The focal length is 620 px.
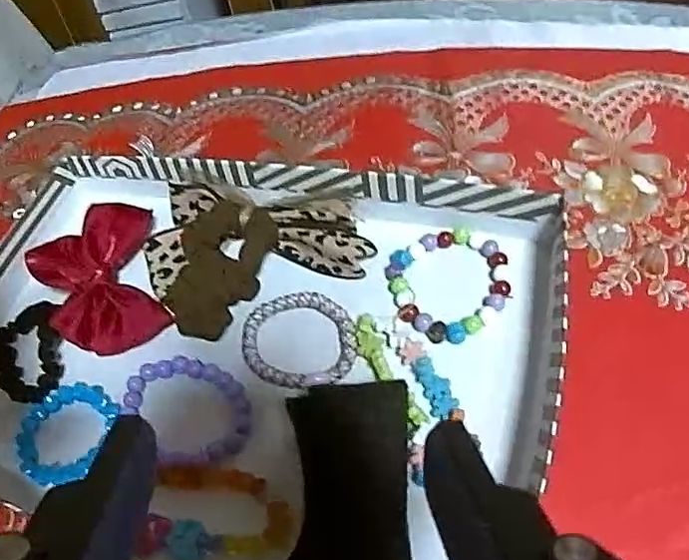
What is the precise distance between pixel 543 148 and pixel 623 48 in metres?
0.16

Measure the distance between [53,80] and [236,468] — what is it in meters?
0.48

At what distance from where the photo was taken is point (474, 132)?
399mm

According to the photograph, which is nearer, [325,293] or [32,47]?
[325,293]

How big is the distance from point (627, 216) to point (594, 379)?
0.372ft

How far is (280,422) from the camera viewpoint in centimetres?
28.4

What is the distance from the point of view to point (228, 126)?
1.454 feet

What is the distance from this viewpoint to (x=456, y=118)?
0.41 meters

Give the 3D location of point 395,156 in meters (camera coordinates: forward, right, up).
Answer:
(0.395, 0.034, 0.081)

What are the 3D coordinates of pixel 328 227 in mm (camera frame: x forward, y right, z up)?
(338, -9, 29)

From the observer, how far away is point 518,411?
270 millimetres

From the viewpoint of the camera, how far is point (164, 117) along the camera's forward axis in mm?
469

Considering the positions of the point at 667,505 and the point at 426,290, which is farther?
the point at 426,290

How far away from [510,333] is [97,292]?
8.93 inches

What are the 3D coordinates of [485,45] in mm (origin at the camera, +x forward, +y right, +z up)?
(465, 118, 190)

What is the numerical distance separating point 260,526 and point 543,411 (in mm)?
132

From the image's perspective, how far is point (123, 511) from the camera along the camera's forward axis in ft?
0.33

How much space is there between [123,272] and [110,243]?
2.0cm

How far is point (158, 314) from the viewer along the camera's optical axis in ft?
1.06

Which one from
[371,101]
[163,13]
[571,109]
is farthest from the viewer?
[163,13]

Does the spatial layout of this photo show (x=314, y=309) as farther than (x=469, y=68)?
No

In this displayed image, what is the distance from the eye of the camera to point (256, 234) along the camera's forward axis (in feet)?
1.10

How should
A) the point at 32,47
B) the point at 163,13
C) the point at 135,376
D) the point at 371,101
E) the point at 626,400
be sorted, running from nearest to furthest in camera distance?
the point at 626,400 < the point at 135,376 < the point at 371,101 < the point at 32,47 < the point at 163,13
